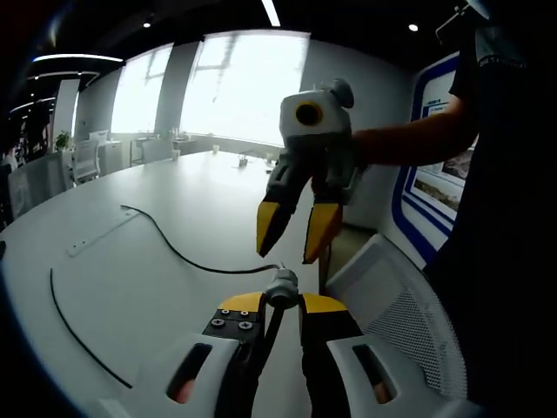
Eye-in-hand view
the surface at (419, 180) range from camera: 58.9 inches
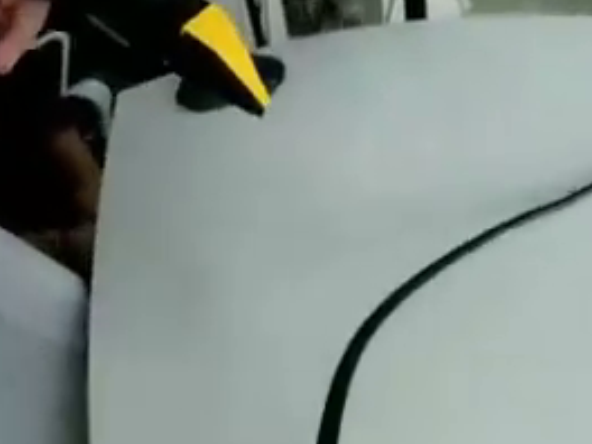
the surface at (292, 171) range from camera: 13.2 inches
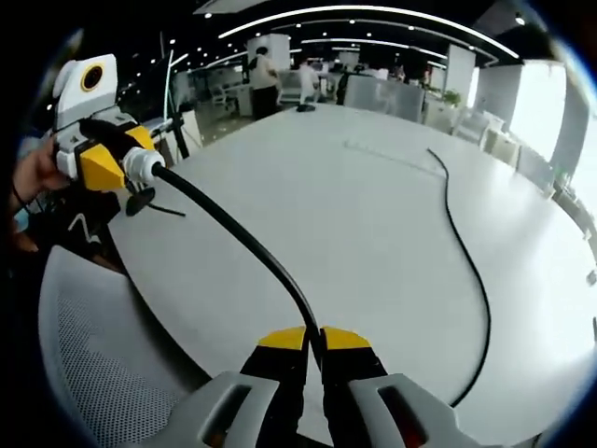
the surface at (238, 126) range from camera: 120.6 inches
